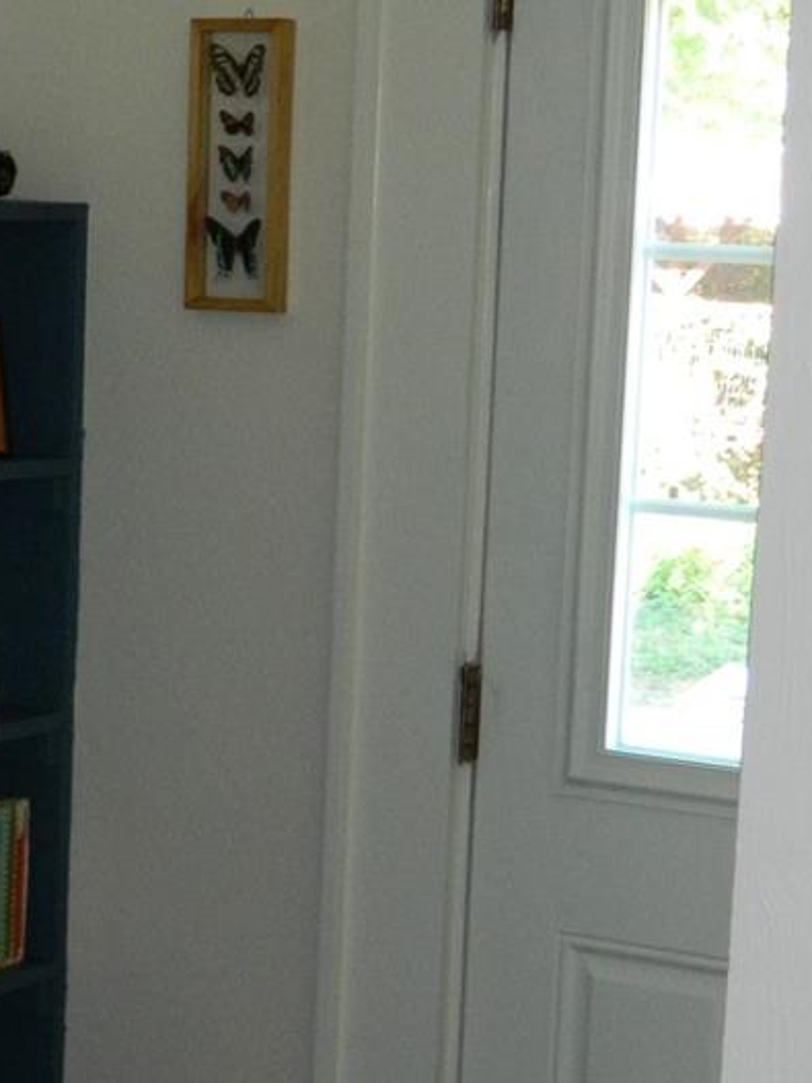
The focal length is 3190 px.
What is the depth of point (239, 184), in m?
3.585
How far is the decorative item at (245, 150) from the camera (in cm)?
360.0
